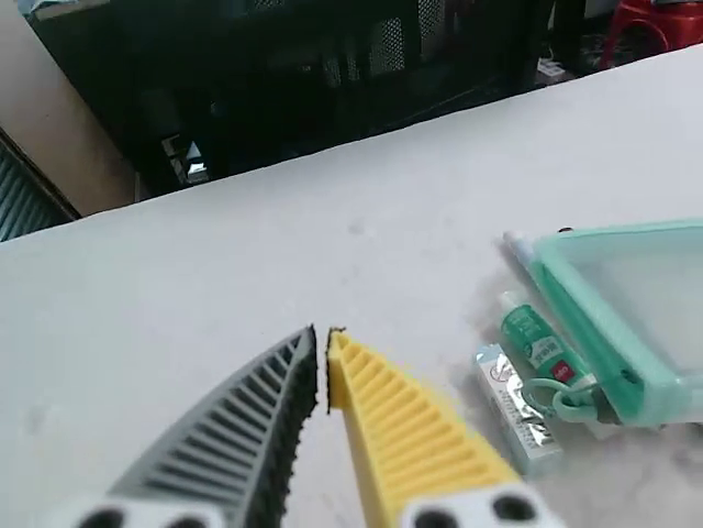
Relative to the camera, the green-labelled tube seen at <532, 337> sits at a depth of 24.4 cm.
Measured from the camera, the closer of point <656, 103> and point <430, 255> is point <430, 255>.
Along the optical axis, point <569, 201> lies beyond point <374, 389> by 22.9 cm.
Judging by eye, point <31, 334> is 34.6 cm from the camera.
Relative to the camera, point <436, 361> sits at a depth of 26.6 cm.
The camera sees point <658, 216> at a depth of 32.0 cm.
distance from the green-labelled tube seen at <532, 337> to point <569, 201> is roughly 13.9 cm
